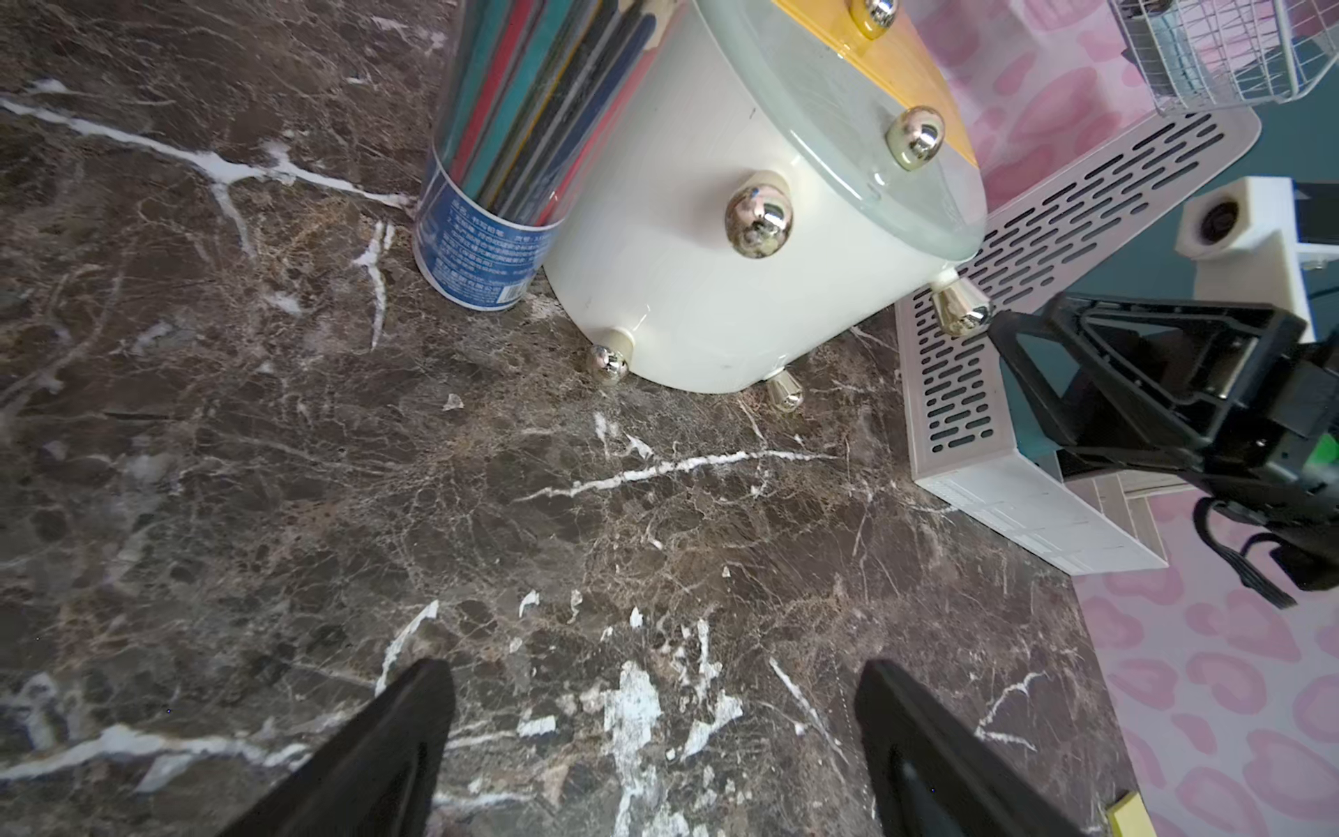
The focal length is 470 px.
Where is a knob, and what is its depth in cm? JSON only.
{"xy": [760, 213], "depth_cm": 16.1}
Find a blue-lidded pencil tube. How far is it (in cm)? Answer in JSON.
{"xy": [551, 62], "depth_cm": 15.1}
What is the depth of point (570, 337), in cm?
29.4
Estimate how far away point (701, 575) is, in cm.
29.0
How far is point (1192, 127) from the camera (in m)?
0.36
